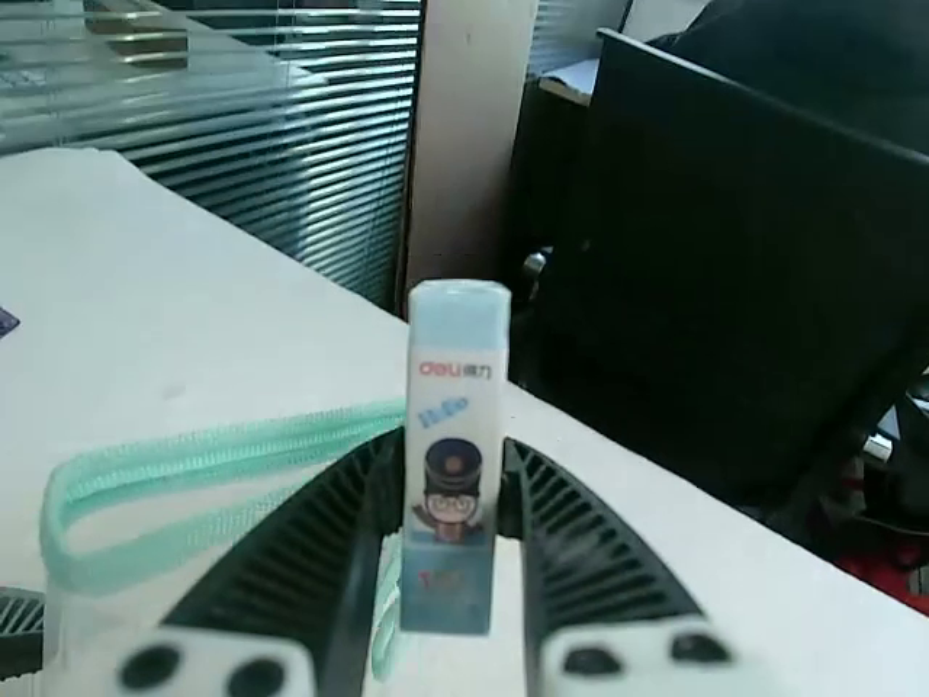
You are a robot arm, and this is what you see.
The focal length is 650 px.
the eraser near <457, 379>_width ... 0.7 in
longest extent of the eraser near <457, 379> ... 2.7 in
